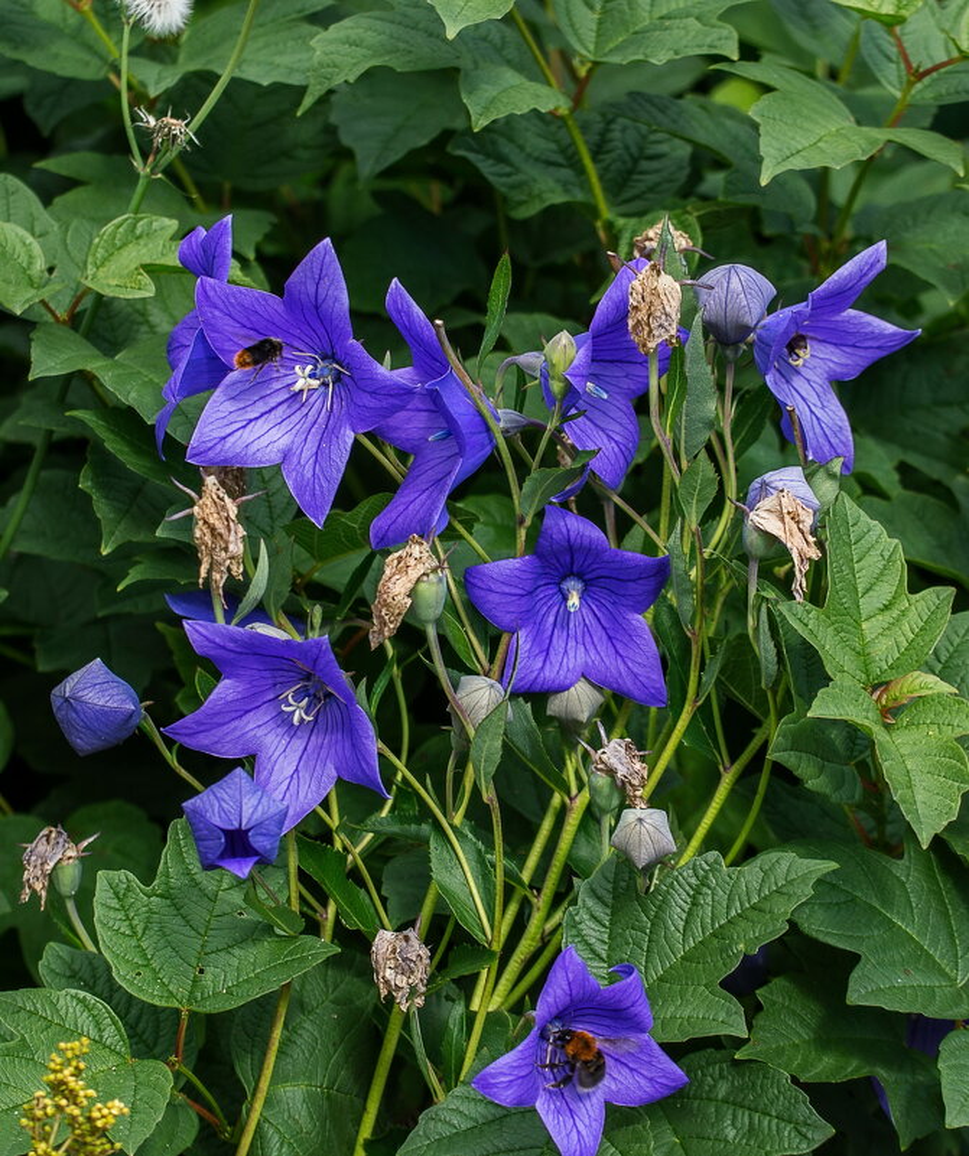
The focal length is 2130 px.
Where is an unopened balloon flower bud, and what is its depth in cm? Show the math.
Position in the image: (96, 709)
Edge pixels: (67, 677), (124, 739)
Apparent size = √((124 - 67)² + (739 - 677)²) = 84 px
Actual size ≈ 2.1 cm
Distance from the camera = focal length × actual size / apparent size = 2130 × 2.1 / 84 = 53.2 cm
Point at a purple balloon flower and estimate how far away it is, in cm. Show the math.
Position in the image: (292, 381)
Edge pixels: (298, 266), (312, 520)
Apparent size = √((312 - 298)² + (520 - 266)²) = 254 px
Actual size ≈ 6.3 cm
Distance from the camera = focal length × actual size / apparent size = 2130 × 6.3 / 254 = 52.8 cm
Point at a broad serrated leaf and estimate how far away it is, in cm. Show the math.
Position in the image: (689, 930)
Edge pixels: (585, 959), (831, 869)
Apparent size = √((831 - 585)² + (959 - 869)²) = 262 px
Actual size ≈ 6.4 cm
Distance from the camera = focal length × actual size / apparent size = 2130 × 6.4 / 262 = 52.0 cm
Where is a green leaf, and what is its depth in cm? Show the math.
Position in the image: (649, 1126)
Edge pixels: (406, 1140), (813, 1111)
Apparent size = √((813 - 406)² + (1140 - 1111)²) = 408 px
Actual size ≈ 10.0 cm
Distance from the camera = focal length × actual size / apparent size = 2130 × 10.0 / 408 = 52.2 cm
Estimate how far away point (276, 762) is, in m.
0.521
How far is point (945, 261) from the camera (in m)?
0.706
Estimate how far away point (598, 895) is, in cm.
52.8
